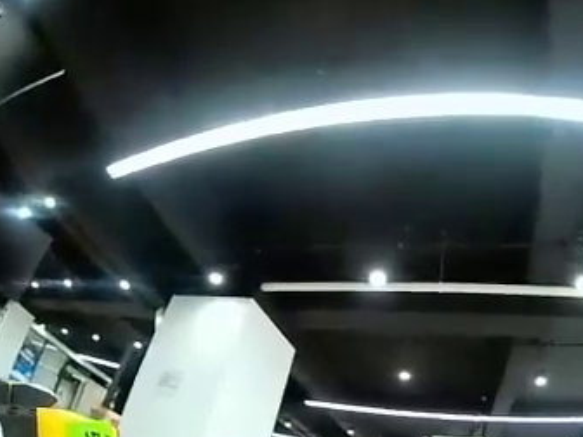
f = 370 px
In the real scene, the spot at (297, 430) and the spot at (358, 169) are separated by 429 cm, point to point.
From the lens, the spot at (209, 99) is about 262 cm away.
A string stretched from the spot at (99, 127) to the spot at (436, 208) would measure 299 cm.
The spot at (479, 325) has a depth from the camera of 313 cm.
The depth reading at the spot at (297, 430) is 496 cm.
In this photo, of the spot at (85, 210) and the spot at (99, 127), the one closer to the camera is the spot at (99, 127).
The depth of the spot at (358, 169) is 269 cm.
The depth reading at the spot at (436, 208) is 268 cm.
